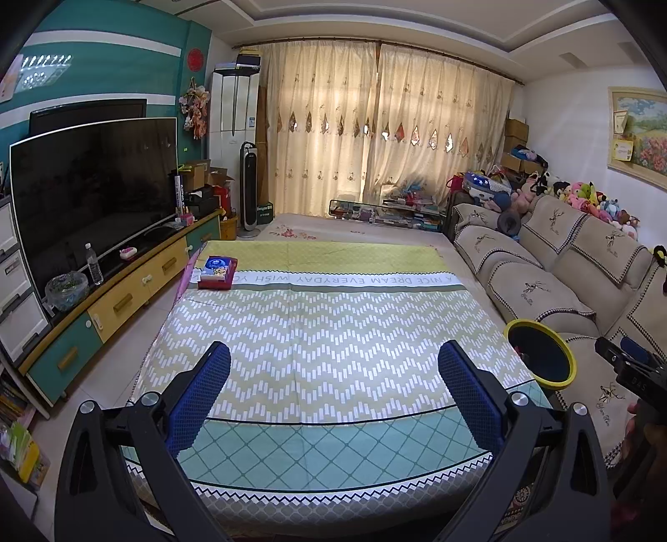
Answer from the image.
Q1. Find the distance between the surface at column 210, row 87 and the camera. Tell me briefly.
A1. Close to 1.87 metres.

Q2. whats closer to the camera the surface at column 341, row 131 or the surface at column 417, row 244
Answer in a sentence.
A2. Pretty sure it's the surface at column 417, row 244.

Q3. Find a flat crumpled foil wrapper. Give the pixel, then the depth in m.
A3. I can't see the flat crumpled foil wrapper here.

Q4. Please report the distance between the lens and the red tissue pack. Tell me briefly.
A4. Roughly 0.47 metres from the viewpoint.

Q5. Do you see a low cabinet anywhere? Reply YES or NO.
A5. YES

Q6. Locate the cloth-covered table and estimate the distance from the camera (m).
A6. column 325, row 334, 0.40 metres

